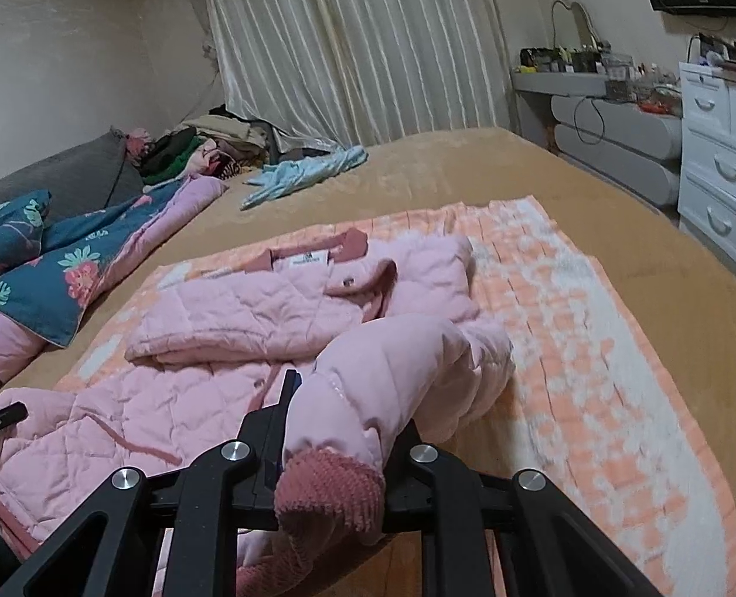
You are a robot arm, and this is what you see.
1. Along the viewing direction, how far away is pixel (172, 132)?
Approx. 202.0 cm.
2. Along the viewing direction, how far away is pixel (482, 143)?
Approx. 126.4 cm.
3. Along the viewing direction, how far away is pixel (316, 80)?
Approx. 237.4 cm.
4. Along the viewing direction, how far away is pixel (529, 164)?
Approx. 94.0 cm.
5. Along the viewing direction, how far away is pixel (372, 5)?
Approx. 202.9 cm.
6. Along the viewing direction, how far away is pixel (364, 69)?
Approx. 234.3 cm.
